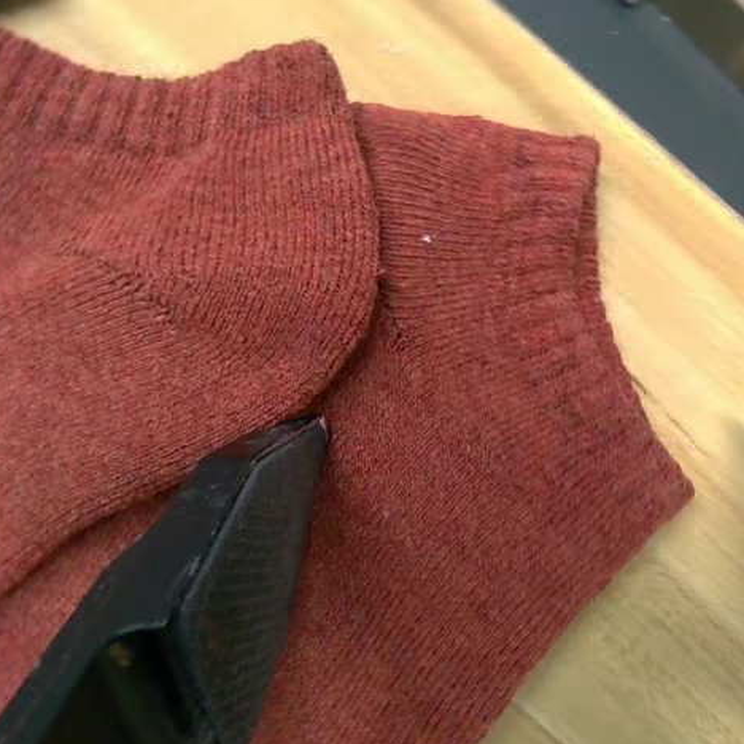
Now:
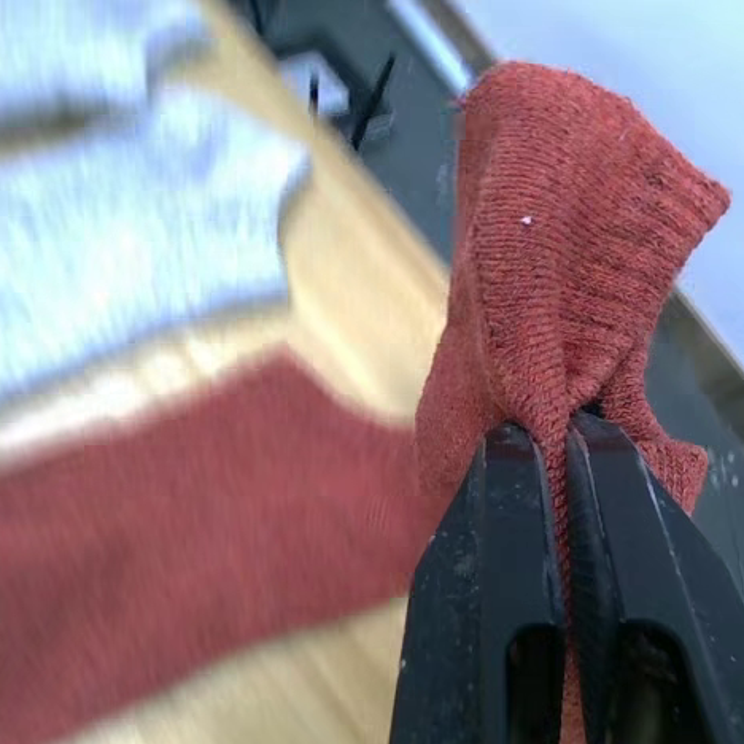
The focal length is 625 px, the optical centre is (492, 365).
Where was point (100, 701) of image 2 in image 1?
out of view
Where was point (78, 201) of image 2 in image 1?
out of view
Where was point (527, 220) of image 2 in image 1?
moved
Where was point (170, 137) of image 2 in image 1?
out of view
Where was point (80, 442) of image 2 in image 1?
out of view
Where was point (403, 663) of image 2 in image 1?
on the gripper
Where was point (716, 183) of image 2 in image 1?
moved
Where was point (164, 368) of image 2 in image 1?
out of view
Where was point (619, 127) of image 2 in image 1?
moved
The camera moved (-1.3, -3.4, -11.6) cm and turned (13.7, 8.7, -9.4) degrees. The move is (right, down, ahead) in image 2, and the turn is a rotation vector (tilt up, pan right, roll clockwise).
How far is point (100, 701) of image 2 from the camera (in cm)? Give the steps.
Match in image 1: out of view, so can't triangulate
Depth by eye ~ 17.8 cm
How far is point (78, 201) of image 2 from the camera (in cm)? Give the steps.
Match in image 1: out of view, so can't triangulate
Depth by eye ~ 22.8 cm
